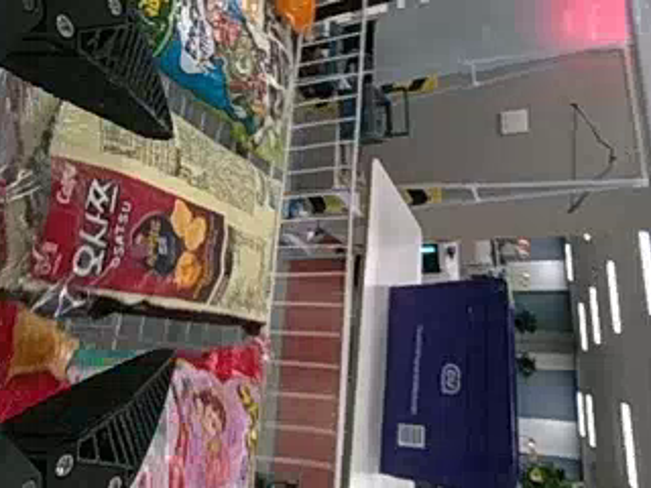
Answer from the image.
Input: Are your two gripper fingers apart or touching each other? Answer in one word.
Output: Apart
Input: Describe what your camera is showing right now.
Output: Colourful snack packets lie in a white wire rack near your black gripper fingers, with a dark purple-blue box on a white surface and a room with ceiling lights beyond, all seen sideways.
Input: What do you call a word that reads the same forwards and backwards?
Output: A palindrome
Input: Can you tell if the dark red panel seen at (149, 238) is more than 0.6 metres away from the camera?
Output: No
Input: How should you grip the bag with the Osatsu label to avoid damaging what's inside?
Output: Gently, without squeezing hard
